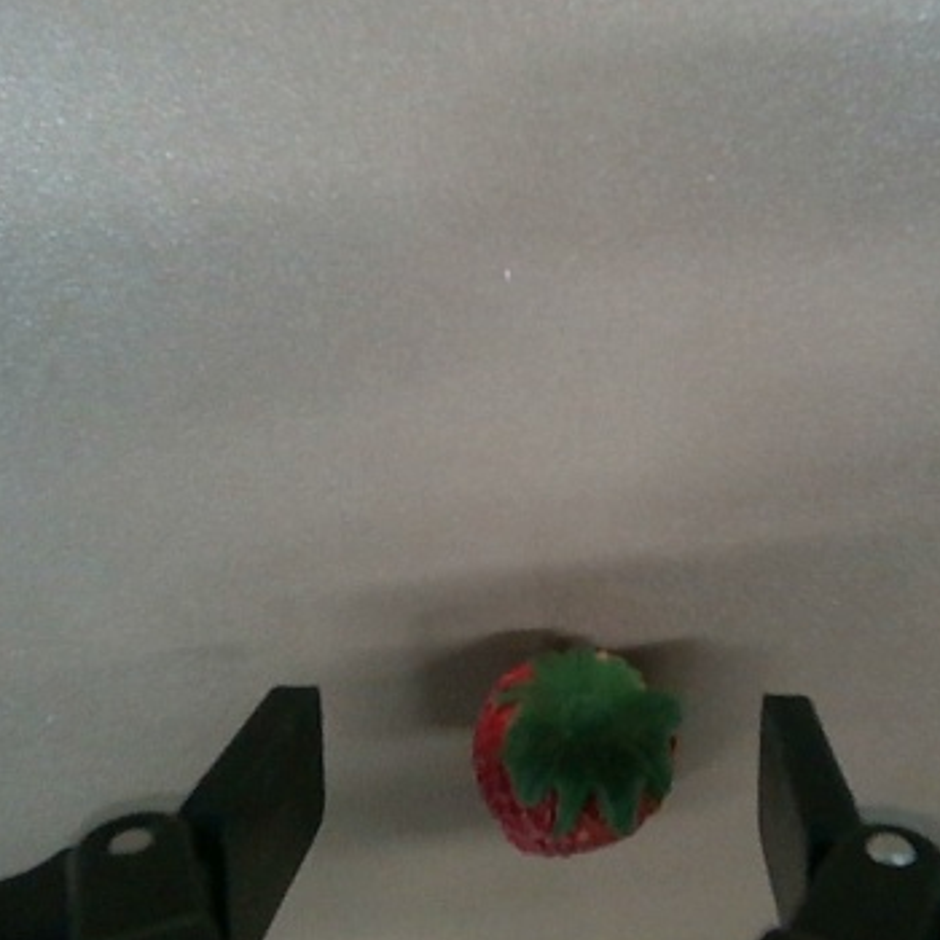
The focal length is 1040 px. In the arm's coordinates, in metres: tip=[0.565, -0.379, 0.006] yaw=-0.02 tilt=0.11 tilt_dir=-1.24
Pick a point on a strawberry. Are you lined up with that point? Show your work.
Strawberry: at (578, 750)
Spot straight below the gripper: (539, 776)
Offset right in the picture ≈ 0.006 m
Offset up in the picture ≈ 0.010 m
Picture right, in the arm's axes = (cos(yaw), sin(yaw)) = (cos(-0.02), sin(-0.02)) = (1.000, -0.020)
Picture up, in the arm's axes = (-sin(yaw), cos(yaw)) = (0.020, 1.000)
Move = offset right · picture right + offset up · picture up = 0.006 · (1.000, -0.020) + 0.010 · (0.020, 1.000) = (0.006, 0.010) m
Goal = tip + move = (0.565, -0.379) + (0.006, 0.010) = (0.571, -0.369) m
Distance to move = √(0.006² + 0.010²) = 0.012 m
Lined up (within 0.02 m)? 0.012 < 0.02, so yes
